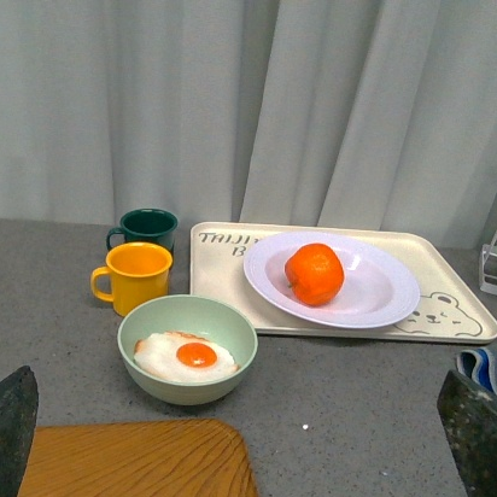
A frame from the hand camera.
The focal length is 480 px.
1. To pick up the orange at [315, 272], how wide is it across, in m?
0.066 meters
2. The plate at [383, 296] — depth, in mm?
629 millimeters
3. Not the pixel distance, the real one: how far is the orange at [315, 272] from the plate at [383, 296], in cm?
12.2 centimeters
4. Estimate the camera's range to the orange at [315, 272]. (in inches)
22.5 inches
